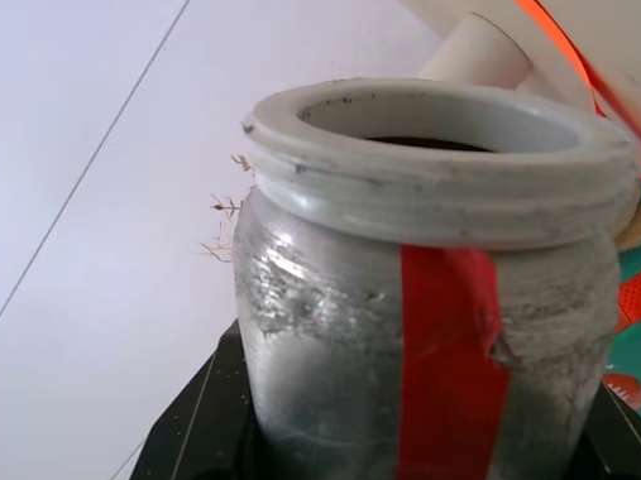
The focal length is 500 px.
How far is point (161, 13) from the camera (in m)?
0.547
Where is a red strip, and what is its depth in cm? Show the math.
Location: (445, 428)
Endpoints: (401, 416), (500, 420)
Apparent size = sqrt((500 - 401)^2 + (420 - 416)^2) = 99 px
Physical size ≈ 1.1 cm
Depth = focal length * physical size / apparent size = 500 * 1.1 / 99 = 5.6 cm
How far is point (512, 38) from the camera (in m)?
0.282
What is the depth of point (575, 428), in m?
0.062
